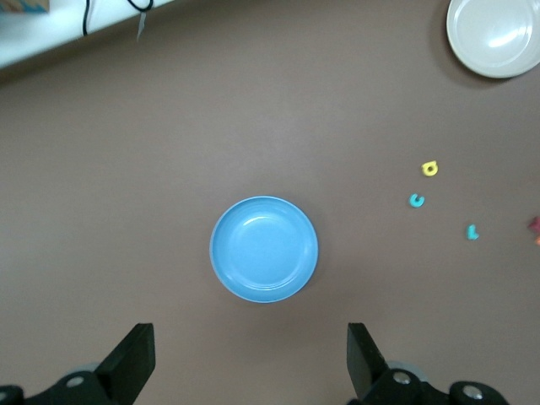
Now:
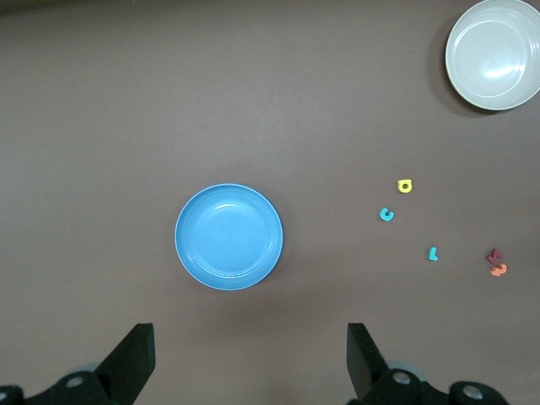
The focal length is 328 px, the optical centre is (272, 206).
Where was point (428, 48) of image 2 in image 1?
[428, 29]
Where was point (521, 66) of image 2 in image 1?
[528, 27]
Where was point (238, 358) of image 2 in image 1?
[292, 369]
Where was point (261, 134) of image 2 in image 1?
[278, 143]
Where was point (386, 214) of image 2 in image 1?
[416, 200]
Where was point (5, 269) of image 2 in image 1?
[54, 316]
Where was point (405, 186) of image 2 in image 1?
[430, 168]
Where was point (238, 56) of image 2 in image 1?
[243, 71]
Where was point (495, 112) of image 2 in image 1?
[509, 79]
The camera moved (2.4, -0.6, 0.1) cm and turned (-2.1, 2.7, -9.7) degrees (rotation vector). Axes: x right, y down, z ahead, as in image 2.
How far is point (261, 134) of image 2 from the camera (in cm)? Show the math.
Match in image 1: (278, 143)
Lens distortion: small
Without the rotation = (278, 143) rotated by (2.1, -2.7, 9.7) degrees = (274, 131)
Parallax in x = 274 - 261 = 13 px
Pixels from centre = 274 - 272 = 2 px
Depth = (focal length * move right - pixels from centre * move ahead) / parallax = (328 * 2.4 - 2 * 0.1) / 13 = (787.2 - 0.2) / 13 = 787 / 13 = 60.5 cm
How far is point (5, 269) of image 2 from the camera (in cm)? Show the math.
Match in image 1: (54, 316)
Lens distortion: small
Without the rotation = (54, 316) rotated by (2.1, -2.7, 9.7) degrees = (18, 266)
Parallax in x = 18 - 5 = 13 px
Pixels from centre = 18 - 272 = -254 px
Depth = (focal length * move right - pixels from centre * move ahead) / parallax = (328 * 2.4 - (-254) * 0.1) / 13 = (787.2 - (-25.4)) / 13 = 812.6 / 13 = 62.5 cm
